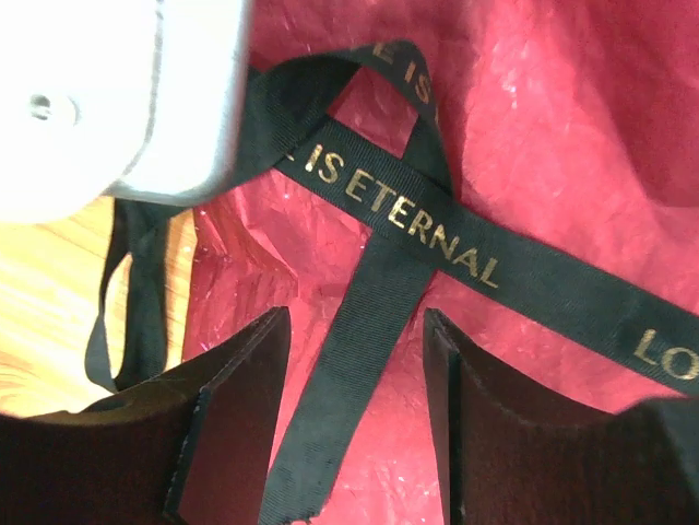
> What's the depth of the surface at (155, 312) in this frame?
It's about 22.8cm away.
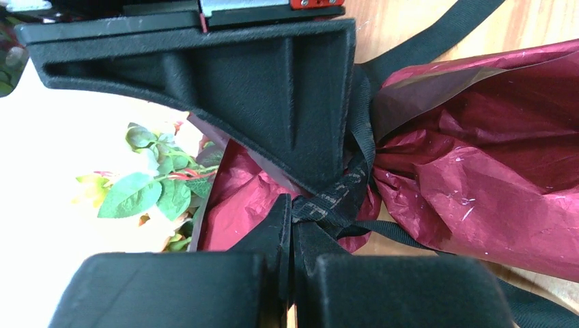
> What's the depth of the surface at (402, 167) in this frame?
It's about 15.0cm away.
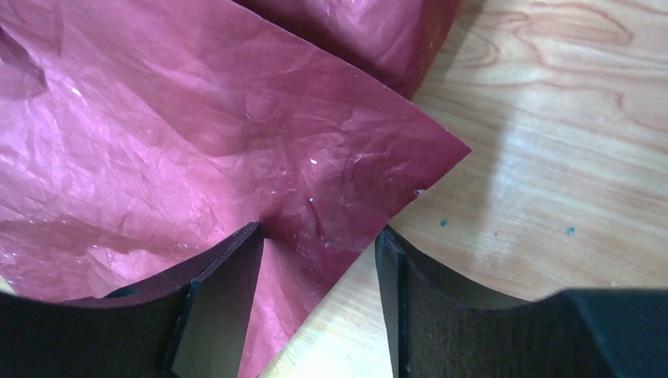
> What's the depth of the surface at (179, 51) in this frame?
It's about 14.0cm away.
